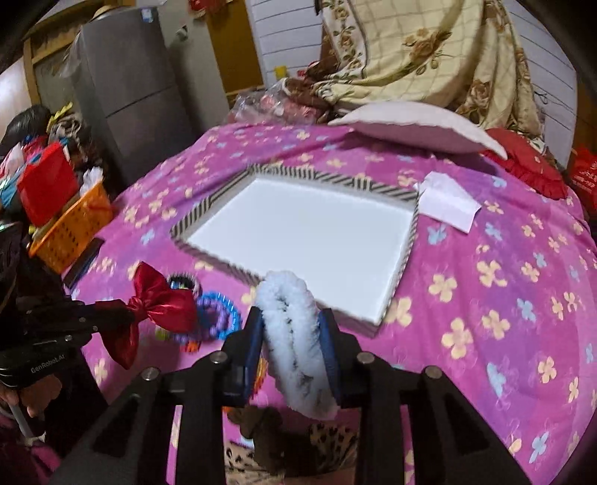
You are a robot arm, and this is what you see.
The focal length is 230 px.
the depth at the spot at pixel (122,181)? ~108.4 centimetres
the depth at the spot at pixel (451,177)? ~36.5 centimetres
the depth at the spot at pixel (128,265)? ~35.9 centimetres
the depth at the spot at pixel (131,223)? ~45.6 centimetres
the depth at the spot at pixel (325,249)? ~30.0 centimetres
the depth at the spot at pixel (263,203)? ~39.7 centimetres
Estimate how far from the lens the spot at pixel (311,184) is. ~40.0 centimetres
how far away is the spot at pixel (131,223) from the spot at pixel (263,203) ~34.1 centimetres
